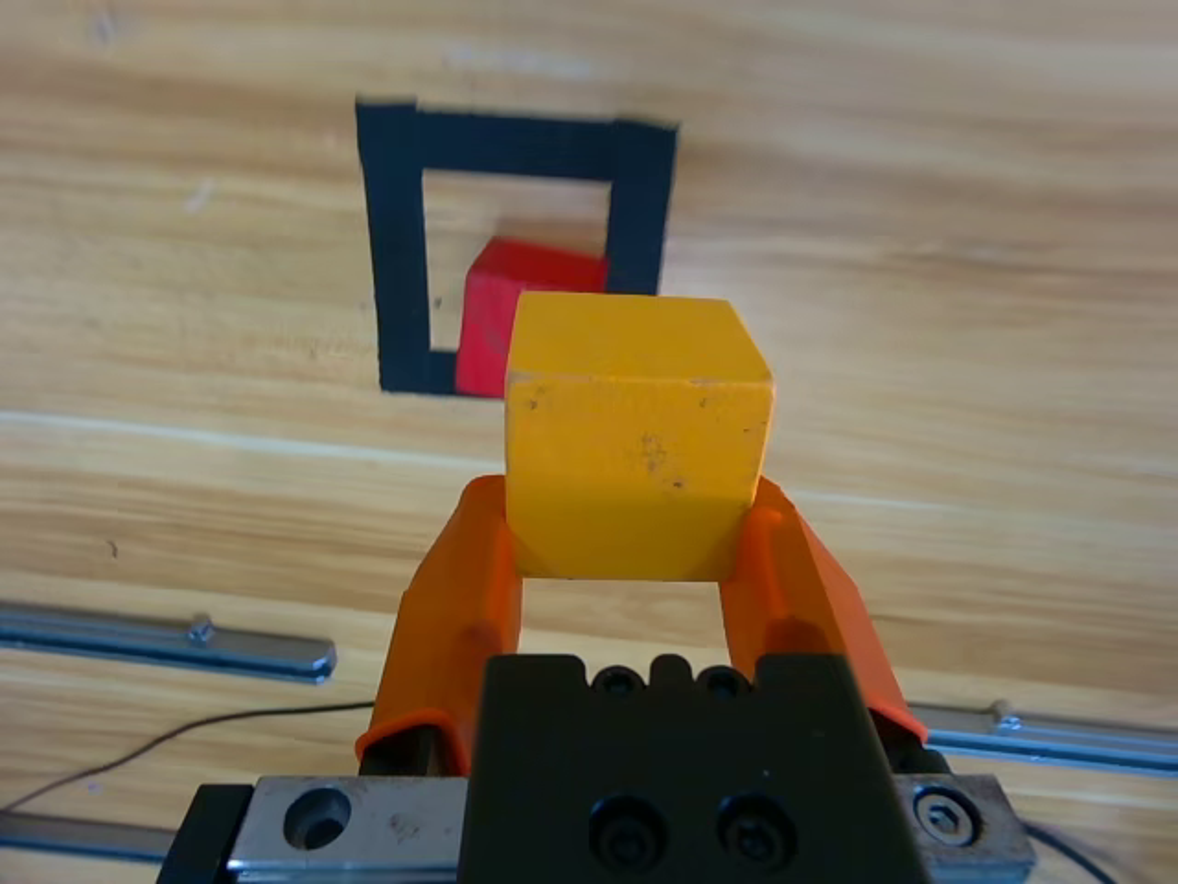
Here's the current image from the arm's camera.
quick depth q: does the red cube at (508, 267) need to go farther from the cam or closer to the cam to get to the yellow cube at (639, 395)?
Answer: Closer.
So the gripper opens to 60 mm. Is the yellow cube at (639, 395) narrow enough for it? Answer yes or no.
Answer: Yes.
